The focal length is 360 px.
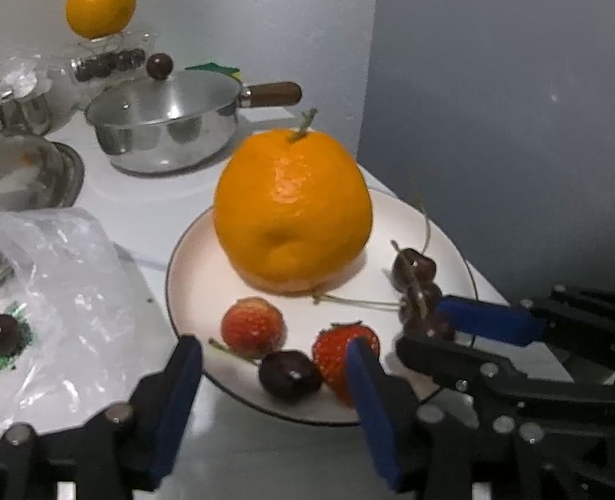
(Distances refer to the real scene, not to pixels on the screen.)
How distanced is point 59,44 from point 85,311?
0.522 meters

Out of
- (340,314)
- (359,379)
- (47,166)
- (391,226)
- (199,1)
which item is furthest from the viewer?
(199,1)

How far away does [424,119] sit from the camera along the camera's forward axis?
448mm

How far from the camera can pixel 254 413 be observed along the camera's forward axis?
17.0 cm

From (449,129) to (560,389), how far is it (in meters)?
0.399

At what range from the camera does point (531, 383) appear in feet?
0.325

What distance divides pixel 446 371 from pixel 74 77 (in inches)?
20.10

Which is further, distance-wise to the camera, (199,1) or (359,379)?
(199,1)

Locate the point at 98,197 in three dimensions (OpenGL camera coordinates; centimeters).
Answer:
(-19.7, 5.2, -29.2)

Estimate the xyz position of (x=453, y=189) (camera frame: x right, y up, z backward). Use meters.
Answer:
(0.199, 0.082, -0.450)

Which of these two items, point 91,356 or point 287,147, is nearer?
point 91,356

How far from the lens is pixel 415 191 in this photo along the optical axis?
47.6 centimetres

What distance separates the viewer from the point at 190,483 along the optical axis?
13.8 centimetres

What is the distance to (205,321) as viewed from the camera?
192 mm

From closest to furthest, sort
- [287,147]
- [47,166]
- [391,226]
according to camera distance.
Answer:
1. [287,147]
2. [391,226]
3. [47,166]

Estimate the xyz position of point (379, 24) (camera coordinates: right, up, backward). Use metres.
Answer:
(0.114, 0.328, -0.437)

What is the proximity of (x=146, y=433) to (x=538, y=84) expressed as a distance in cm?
41.7

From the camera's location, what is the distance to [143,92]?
30.9cm

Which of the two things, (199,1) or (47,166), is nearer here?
(47,166)

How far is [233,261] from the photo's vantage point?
7.76 inches

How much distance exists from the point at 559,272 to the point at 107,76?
1.992 ft

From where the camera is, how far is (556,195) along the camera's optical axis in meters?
0.317

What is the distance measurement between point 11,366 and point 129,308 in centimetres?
11.4
